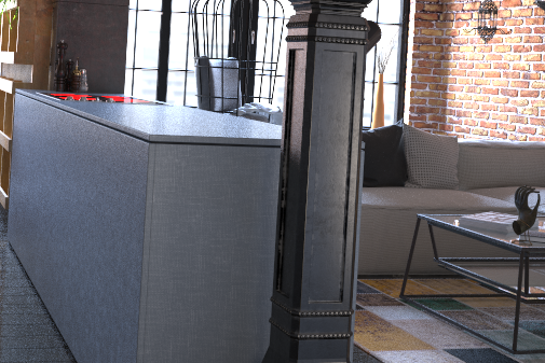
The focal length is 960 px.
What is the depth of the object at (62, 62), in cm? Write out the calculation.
Edges: (64, 40), (58, 91)
Real span ≈ 28.0 cm
Span in the image = sqrt((64 - 58)^2 + (91 - 40)^2) = 51 px
Distance from the camera = focal length * real span / span in the image = 960 * 28.0 / 51 = 527.1 cm
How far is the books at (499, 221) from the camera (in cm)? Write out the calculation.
Edges: (464, 214), (521, 233)
Real span ≈ 26.3 cm
Span in the image = sqrt((521 - 464)^2 + (233 - 214)^2) = 60 px
Distance from the camera = focal length * real span / span in the image = 960 * 26.3 / 60 = 420.8 cm
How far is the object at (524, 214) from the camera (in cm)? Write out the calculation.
Edges: (526, 185), (523, 236)
Real span ≈ 19.9 cm
Span in the image = sqrt((526 - 523)^2 + (236 - 185)^2) = 51 px
Distance from the camera = focal length * real span / span in the image = 960 * 19.9 / 51 = 374.6 cm
